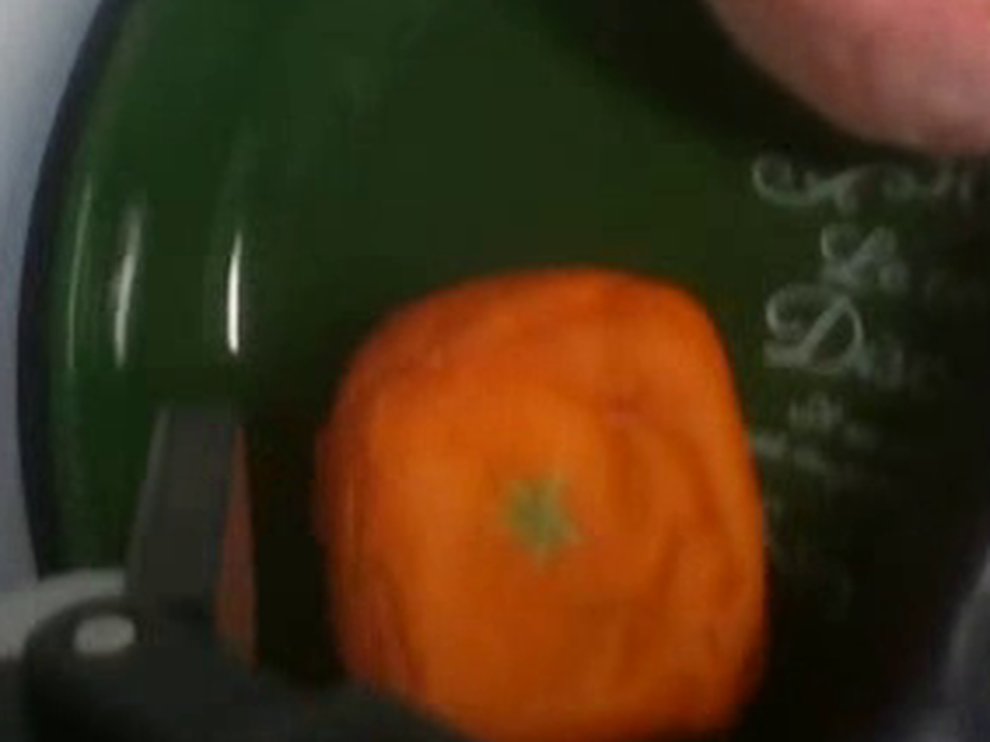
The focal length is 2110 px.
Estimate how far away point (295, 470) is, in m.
0.287
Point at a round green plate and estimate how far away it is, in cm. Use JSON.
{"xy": [404, 54], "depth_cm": 30.2}
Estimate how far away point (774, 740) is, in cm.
27.8
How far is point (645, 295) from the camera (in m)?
0.252
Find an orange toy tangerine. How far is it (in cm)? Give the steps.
Pixel: (536, 488)
Opposite edges: (326, 549), (754, 483)
Size in pixels = √((754 − 326)² + (549 − 483)²) = 433 px
True size ≈ 5.0 cm
Distance = focal length × true size / size in pixels = 2110 × 5.0 / 433 = 24.4 cm
